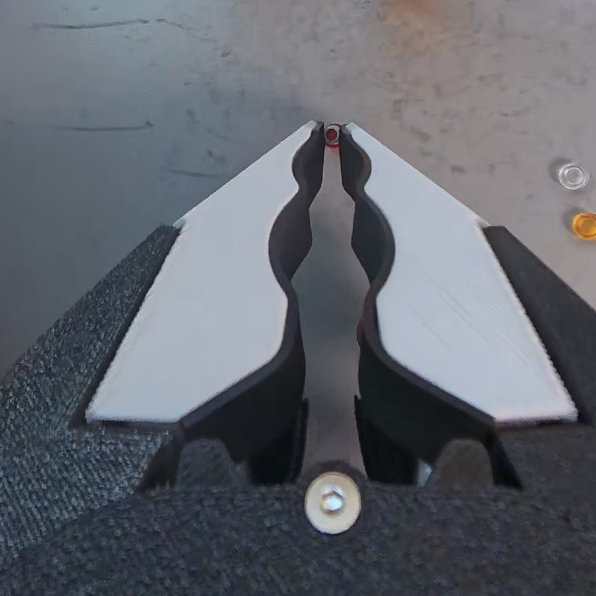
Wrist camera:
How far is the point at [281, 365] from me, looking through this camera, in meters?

0.075

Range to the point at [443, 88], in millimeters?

146

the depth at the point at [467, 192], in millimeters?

149

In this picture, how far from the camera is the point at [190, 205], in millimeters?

167

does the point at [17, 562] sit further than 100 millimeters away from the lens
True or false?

False.

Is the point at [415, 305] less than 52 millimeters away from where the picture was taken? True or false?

False.

